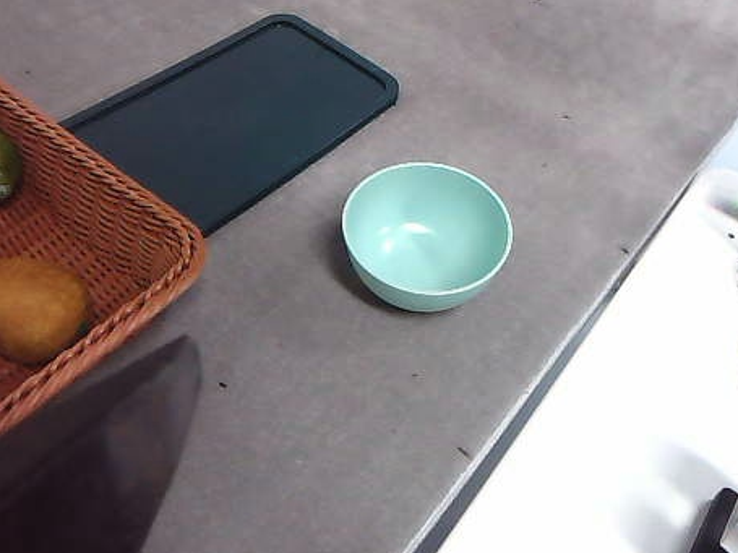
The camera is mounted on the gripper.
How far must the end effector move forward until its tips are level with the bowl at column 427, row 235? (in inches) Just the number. 16.2
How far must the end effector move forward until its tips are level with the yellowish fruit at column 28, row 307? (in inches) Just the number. 10.6
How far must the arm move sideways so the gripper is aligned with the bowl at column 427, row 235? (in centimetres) left 3.9
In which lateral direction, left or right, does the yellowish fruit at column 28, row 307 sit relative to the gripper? left
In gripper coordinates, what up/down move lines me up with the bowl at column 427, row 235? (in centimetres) down 17.2
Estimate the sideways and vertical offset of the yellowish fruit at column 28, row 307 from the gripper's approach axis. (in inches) left 10.2; down 5.9
